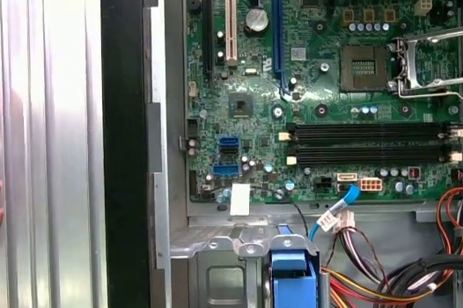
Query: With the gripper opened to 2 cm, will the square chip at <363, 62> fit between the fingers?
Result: no
